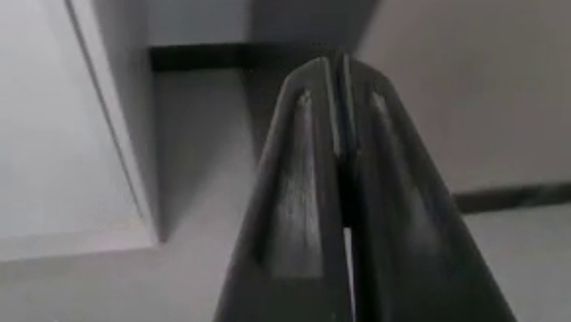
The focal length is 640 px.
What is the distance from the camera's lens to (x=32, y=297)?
1029mm

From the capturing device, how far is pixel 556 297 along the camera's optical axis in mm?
1166

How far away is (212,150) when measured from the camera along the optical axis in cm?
112.8

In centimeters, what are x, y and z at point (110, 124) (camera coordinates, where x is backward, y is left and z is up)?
(-58.9, 16.0, 3.4)

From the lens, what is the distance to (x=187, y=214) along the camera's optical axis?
43.09 inches

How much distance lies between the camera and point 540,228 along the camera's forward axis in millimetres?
1190

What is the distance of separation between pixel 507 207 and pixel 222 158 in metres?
0.529

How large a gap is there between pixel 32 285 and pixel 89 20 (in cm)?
71.6

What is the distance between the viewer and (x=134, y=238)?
3.439 feet

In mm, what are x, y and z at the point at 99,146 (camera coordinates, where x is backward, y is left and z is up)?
(-629, 182, 15)

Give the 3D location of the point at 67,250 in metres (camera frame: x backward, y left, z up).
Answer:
(-1.040, 0.348, -0.142)

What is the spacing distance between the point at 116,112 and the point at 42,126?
0.233ft

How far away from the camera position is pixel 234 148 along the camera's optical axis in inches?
44.52

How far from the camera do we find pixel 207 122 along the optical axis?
1.136 metres

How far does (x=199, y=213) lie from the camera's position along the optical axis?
3.604 feet
